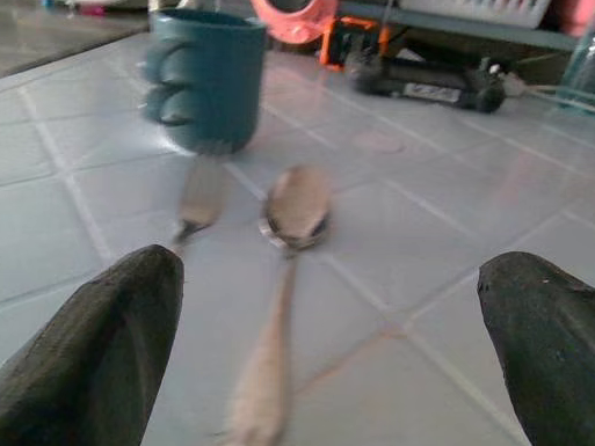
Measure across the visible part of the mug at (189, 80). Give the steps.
True span ≈ 8.0 cm
Endpoints: (143, 76), (259, 87)
Span in pixels = √((259 - 143)² + (87 - 76)²) = 117 px
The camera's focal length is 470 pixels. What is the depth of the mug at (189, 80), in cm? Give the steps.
Distance = focal length × true span / span in pixels = 470 × 8.0 / 117 = 32.1 cm
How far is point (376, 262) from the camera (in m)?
0.26
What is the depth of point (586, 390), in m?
0.07
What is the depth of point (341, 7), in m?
0.71
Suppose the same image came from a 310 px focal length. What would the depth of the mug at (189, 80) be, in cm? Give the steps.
Distance = focal length × true span / span in pixels = 310 × 8.0 / 117 = 21.2 cm
